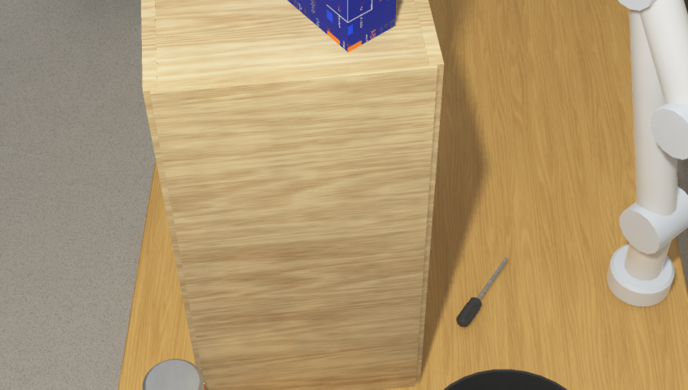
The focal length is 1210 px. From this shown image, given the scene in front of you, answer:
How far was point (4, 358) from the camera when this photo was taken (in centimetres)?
220.9

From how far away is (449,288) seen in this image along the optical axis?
59.84 inches

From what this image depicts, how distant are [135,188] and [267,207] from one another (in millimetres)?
1370

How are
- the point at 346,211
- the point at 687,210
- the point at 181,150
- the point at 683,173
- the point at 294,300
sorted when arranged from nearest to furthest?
the point at 181,150 → the point at 346,211 → the point at 294,300 → the point at 687,210 → the point at 683,173

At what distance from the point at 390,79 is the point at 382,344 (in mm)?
415

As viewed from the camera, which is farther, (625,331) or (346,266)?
(625,331)

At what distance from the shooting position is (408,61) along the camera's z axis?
3.395 feet

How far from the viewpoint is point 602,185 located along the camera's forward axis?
162.6 cm

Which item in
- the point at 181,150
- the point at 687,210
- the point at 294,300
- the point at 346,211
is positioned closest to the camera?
the point at 181,150

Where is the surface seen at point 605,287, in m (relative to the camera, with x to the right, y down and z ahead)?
(0.329, 0.116, 1.519)

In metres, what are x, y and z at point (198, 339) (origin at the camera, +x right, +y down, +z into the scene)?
(-0.157, 0.155, 1.299)

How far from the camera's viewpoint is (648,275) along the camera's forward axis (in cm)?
147.4

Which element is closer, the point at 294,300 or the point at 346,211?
the point at 346,211

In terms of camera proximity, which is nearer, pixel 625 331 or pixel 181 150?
pixel 181 150

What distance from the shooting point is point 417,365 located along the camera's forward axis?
4.593ft

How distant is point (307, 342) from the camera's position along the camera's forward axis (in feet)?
4.36

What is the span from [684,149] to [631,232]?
0.641 ft

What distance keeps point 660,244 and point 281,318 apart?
45.2cm

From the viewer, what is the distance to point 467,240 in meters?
1.57

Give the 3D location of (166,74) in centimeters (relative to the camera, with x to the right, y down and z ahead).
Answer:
(-15.1, -10.3, 102.7)

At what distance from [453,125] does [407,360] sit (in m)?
0.43

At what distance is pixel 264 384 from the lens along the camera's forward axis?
1386mm

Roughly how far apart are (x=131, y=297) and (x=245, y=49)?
1327 millimetres
